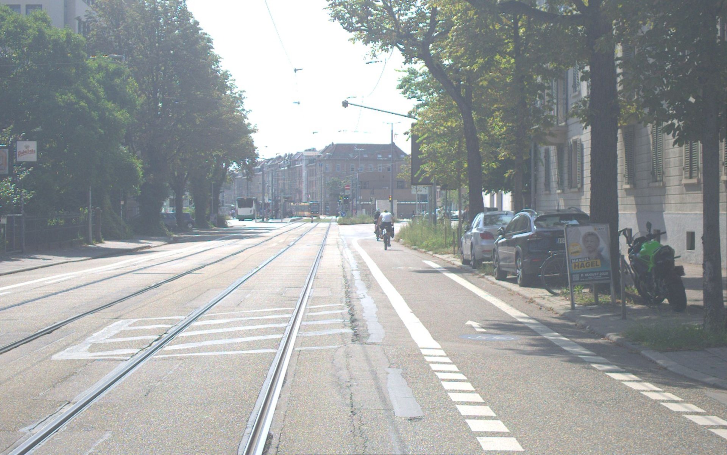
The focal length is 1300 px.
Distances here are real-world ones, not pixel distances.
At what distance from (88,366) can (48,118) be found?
4326 cm

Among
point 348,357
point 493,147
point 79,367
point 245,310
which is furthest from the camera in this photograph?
point 493,147

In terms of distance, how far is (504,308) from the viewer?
2084cm

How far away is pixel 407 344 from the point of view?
49.5 feet

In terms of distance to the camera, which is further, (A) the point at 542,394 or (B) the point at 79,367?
(B) the point at 79,367

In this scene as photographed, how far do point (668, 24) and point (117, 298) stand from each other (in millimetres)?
10907

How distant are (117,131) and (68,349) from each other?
4162 centimetres

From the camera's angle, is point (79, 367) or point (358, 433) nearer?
point (358, 433)

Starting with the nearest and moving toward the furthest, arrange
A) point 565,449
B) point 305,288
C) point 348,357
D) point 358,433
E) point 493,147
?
point 565,449, point 358,433, point 348,357, point 305,288, point 493,147

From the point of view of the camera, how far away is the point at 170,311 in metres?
19.4

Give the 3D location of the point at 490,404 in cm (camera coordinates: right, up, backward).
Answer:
(105, -146, -1053)

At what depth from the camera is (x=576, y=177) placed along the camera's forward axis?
47360 millimetres

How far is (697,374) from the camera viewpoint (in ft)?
42.9

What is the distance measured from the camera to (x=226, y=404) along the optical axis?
33.7 ft

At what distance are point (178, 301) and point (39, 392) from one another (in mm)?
10168

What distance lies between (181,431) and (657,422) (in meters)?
3.58

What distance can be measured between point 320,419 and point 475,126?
117 ft

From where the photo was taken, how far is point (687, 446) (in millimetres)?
8736

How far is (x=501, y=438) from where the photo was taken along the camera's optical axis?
29.0 ft

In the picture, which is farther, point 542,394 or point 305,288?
point 305,288

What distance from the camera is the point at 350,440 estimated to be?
8.72m

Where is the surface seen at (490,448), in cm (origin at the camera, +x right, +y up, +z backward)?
(85, -147, -852)

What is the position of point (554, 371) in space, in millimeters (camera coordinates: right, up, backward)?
(1916, -1461, -12854)
